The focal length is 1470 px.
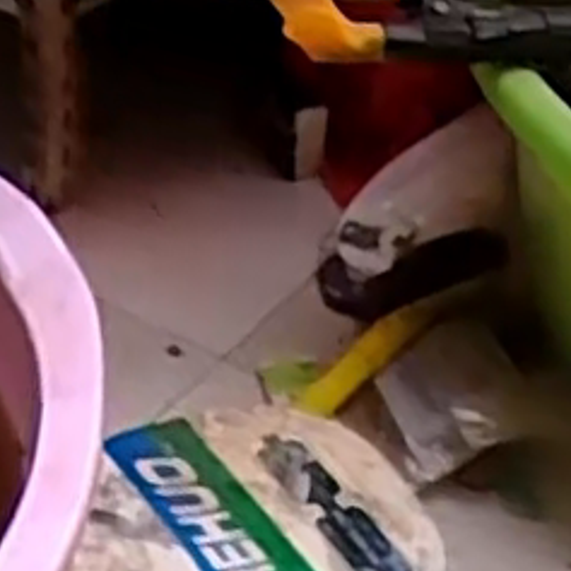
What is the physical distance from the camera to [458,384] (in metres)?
0.759

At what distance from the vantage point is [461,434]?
0.740m

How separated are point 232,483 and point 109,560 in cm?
8.3

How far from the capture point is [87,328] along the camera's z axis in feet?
1.832

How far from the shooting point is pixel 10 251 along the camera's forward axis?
58.8 cm

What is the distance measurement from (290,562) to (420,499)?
0.086 m

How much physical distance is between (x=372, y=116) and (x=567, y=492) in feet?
0.976

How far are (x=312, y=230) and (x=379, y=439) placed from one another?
0.666 feet

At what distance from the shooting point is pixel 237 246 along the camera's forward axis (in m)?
0.896

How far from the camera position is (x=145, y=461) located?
2.290 feet

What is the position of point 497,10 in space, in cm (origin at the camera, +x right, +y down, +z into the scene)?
(10.1, -13.1, 68.8)

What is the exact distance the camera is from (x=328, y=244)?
0.900 m

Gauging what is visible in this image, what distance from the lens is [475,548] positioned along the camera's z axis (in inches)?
28.07

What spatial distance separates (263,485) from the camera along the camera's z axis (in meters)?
0.703

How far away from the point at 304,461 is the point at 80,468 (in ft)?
0.745

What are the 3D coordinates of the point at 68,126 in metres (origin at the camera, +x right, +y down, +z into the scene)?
(-0.124, -0.092, 0.854)

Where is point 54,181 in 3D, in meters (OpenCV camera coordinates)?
(-0.135, -0.061, 0.875)
